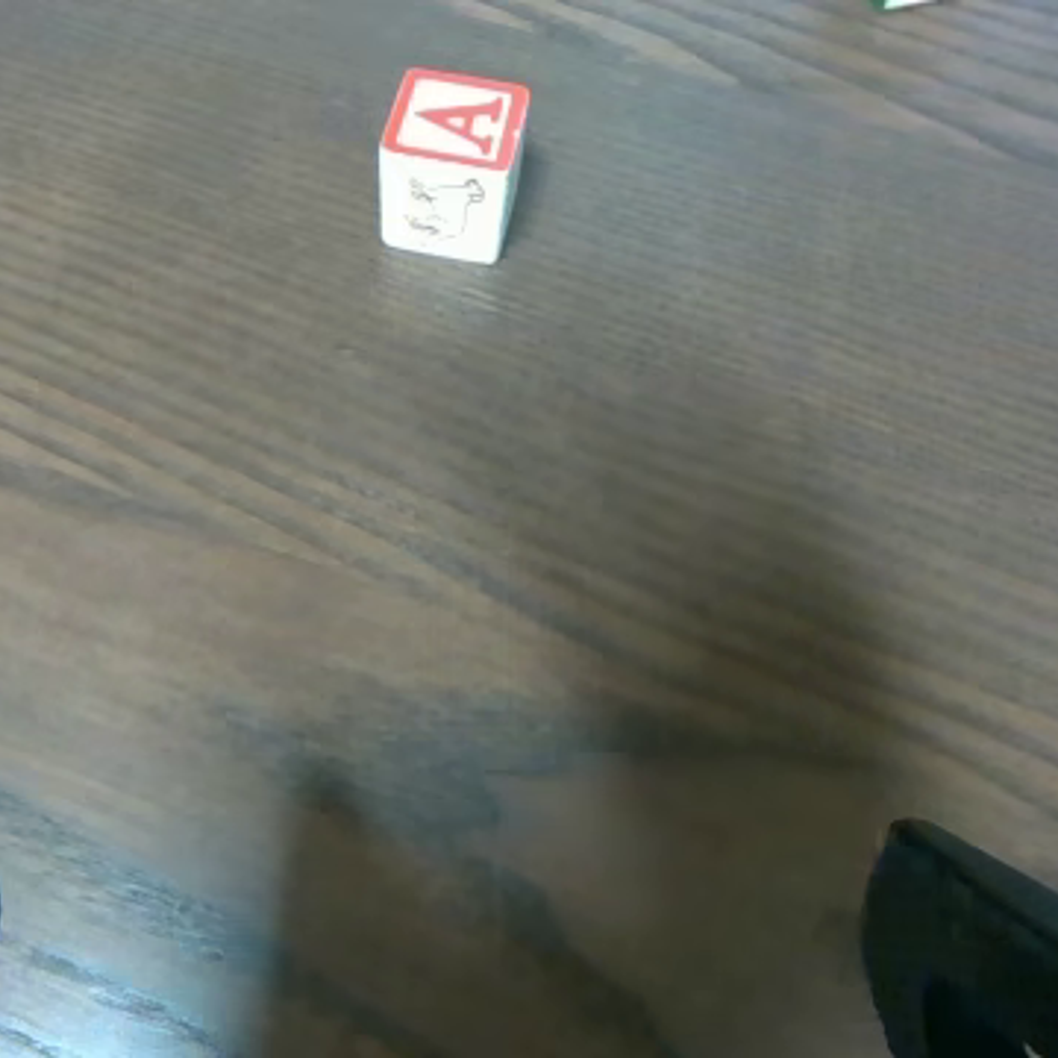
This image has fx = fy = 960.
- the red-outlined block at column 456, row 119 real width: 3.0cm
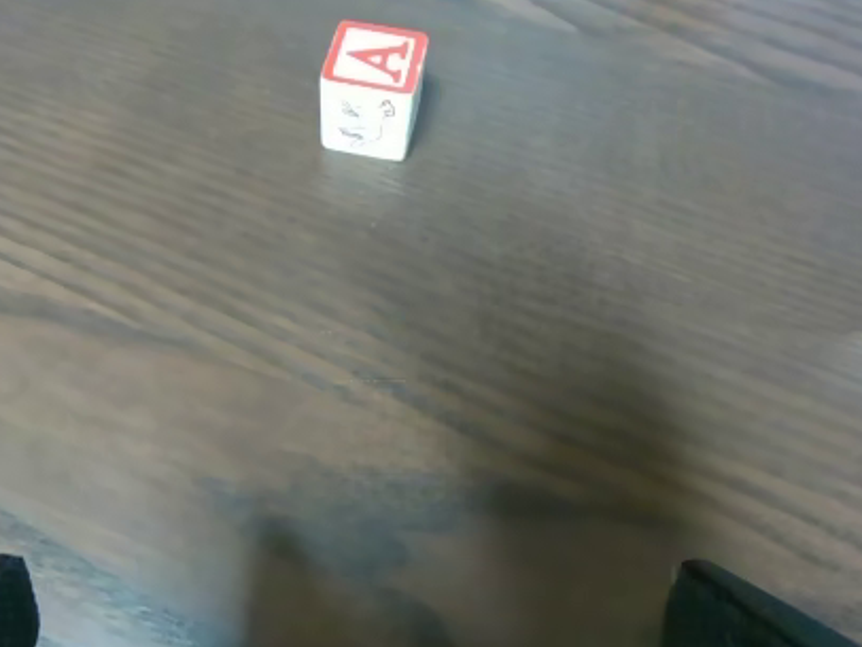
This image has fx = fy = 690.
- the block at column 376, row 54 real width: 3.1cm
